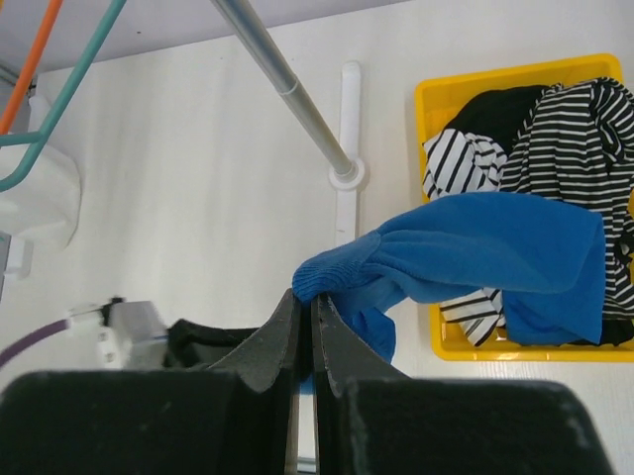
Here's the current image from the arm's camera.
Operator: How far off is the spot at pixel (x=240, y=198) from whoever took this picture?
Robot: around 63.9 centimeters
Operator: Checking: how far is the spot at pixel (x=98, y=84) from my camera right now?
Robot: around 77.3 centimeters
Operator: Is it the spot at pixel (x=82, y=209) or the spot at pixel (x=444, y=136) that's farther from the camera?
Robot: the spot at pixel (x=82, y=209)
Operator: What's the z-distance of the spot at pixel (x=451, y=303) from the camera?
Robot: around 48.2 centimeters
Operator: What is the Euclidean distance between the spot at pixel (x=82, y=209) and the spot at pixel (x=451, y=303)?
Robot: around 66.4 centimeters
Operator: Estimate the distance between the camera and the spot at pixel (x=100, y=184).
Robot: around 72.0 centimeters
